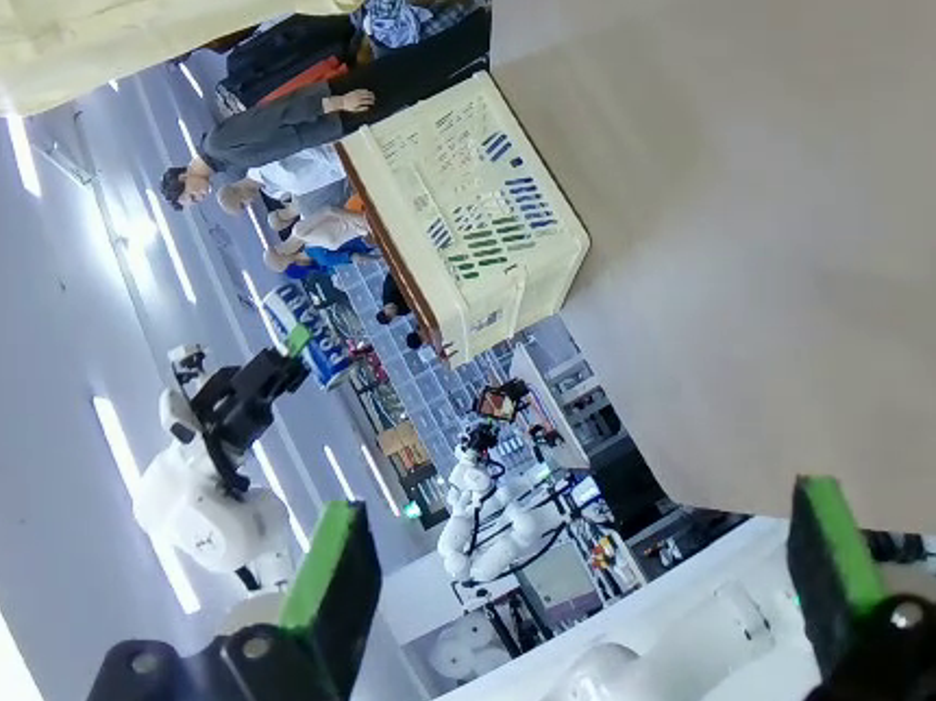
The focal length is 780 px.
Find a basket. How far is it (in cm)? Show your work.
Position in the image: (486, 238)
Opposite edges: (390, 257), (544, 171)
Size in the image = √((544 - 390)² + (257 - 171)²) = 176 px
True size ≈ 20.4 cm
Distance from the camera = focal length × true size / size in the image = 780 × 20.4 / 176 = 90.4 cm
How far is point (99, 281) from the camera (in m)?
4.230
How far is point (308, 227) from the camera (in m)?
4.425
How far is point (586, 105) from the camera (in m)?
0.706
